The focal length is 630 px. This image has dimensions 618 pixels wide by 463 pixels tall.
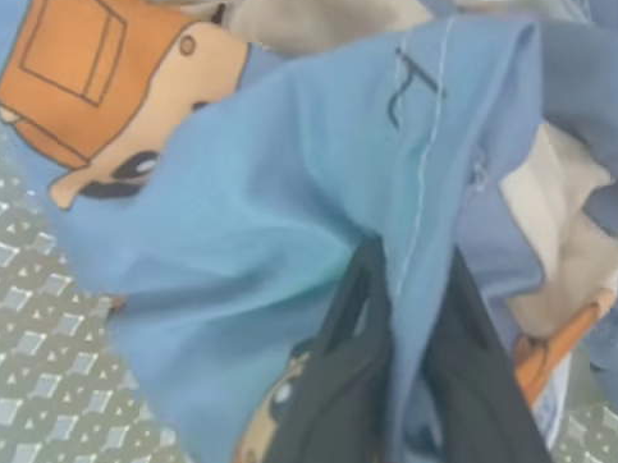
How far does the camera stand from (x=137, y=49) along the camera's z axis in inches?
5.08

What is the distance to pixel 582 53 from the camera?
0.143m

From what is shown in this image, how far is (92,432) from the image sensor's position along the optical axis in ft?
0.575

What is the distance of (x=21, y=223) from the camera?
17.4cm

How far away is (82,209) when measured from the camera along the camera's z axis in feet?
0.417

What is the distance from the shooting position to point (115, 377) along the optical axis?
0.610ft

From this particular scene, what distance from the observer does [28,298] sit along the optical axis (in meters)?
0.171

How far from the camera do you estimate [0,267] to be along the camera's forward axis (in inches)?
6.53
